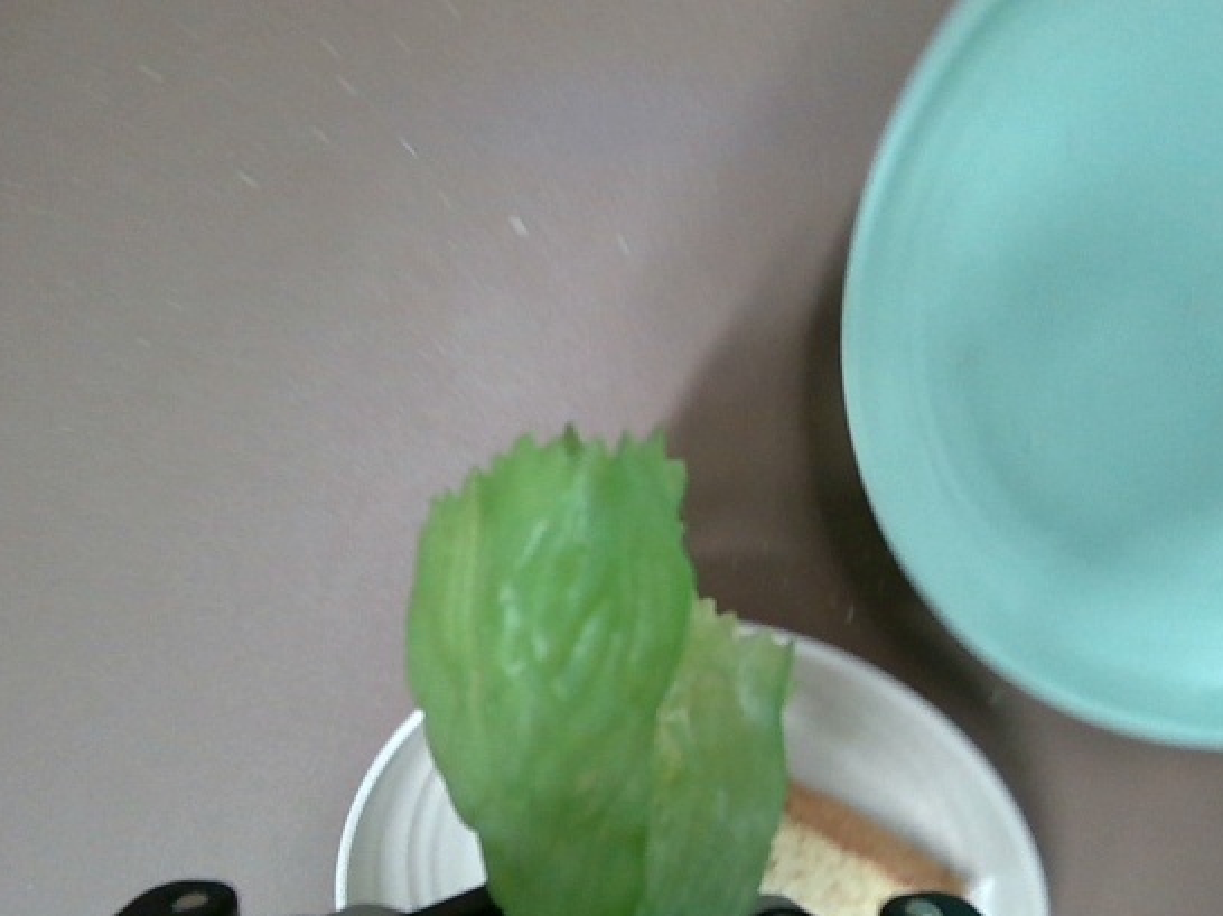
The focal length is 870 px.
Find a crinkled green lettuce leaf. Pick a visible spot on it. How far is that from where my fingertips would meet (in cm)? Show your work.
Where the fingertips would meet: pixel (611, 856), depth ~ 16.4 cm
Crinkled green lettuce leaf: pixel (605, 715), depth ~ 10.9 cm
Ahead = object depth - fingertip depth = 10.9 - 16.4 = -5.5 cm
Right of the fingertips ~ 0.3 cm
Down from the fingertips ~ -3.8 cm
Total distance = sqrt(ahead**2 + right**2 + down**2) = sqrt((-5.5)**2 + 0.3**2 + (-3.8)**2) = 6.7 cm
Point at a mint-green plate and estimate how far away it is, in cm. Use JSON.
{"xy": [1114, 312], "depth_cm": 20.6}
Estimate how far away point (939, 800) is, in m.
0.231
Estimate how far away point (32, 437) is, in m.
0.246
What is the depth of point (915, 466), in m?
0.208
